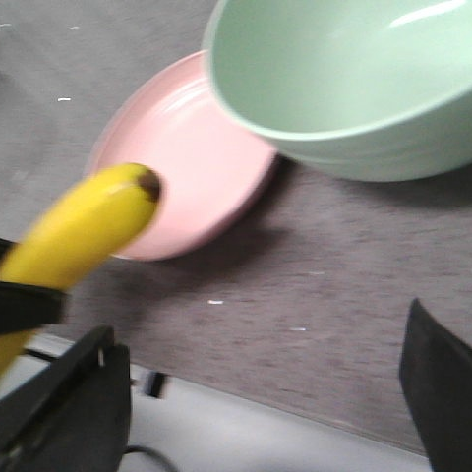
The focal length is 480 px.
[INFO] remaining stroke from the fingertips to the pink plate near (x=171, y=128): 33.6 centimetres
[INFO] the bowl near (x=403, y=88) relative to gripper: right: 8.8 centimetres; up: 4.4 centimetres; forward: 21.3 centimetres
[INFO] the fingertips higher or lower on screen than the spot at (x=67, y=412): higher
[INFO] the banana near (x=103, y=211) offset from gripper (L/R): left: 8.0 centimetres
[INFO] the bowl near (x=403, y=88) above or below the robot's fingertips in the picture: above
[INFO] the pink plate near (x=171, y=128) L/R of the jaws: left
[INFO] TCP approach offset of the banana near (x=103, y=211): 13.4 centimetres
